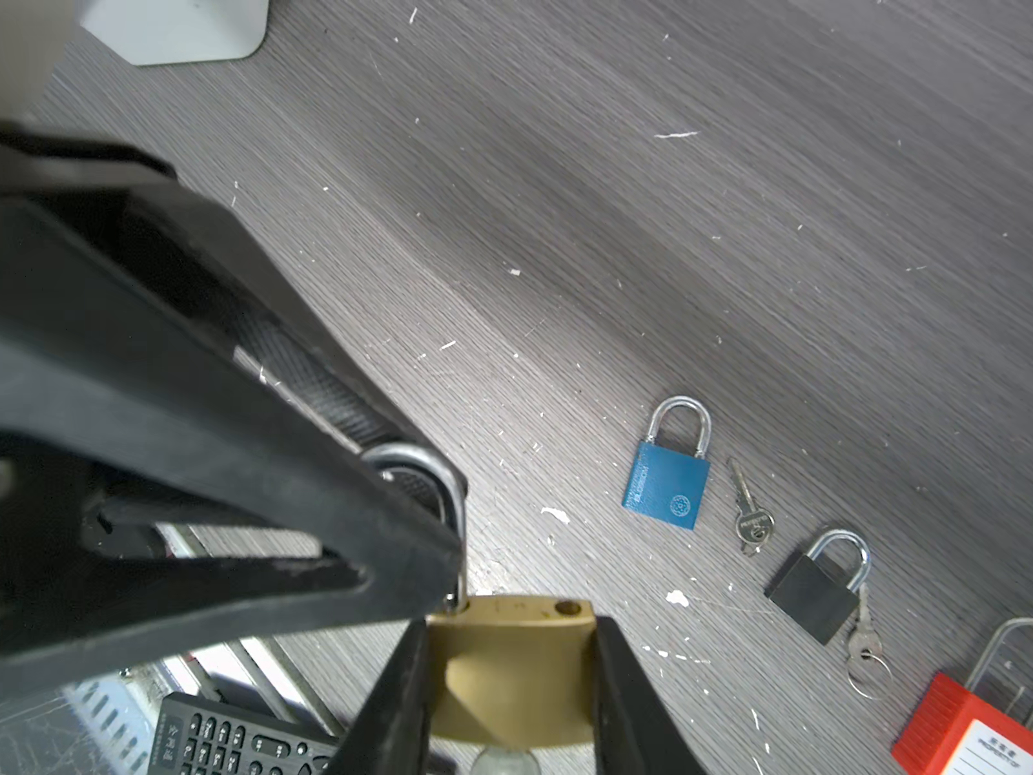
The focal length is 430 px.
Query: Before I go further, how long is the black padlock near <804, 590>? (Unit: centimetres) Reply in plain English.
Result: It comes to about 5.1 centimetres.
